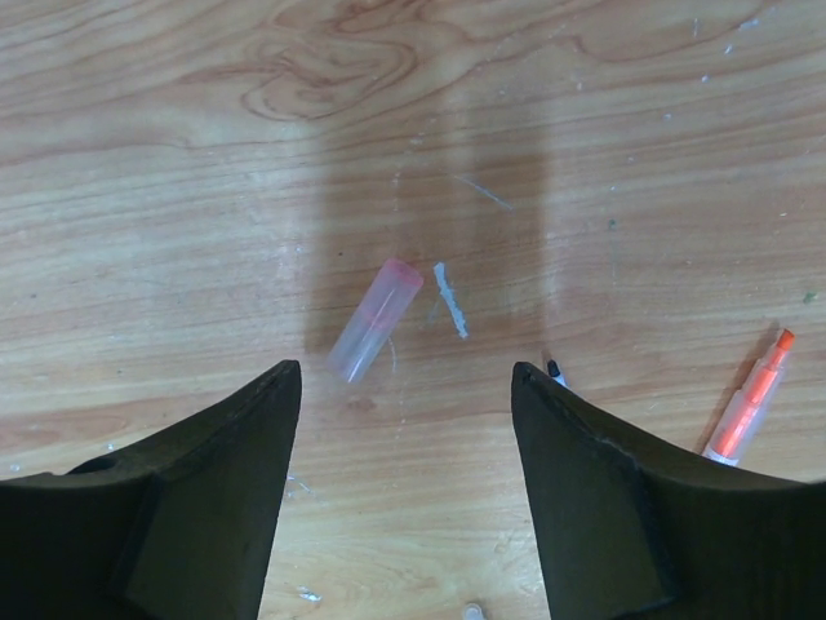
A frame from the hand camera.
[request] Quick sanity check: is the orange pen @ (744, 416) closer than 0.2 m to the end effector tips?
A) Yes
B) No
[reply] A) Yes
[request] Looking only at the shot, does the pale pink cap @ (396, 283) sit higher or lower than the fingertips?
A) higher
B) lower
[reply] A) higher
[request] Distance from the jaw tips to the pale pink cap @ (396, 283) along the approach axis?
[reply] 1.9 cm.
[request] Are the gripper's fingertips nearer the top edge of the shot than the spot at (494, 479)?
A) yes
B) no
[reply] A) yes
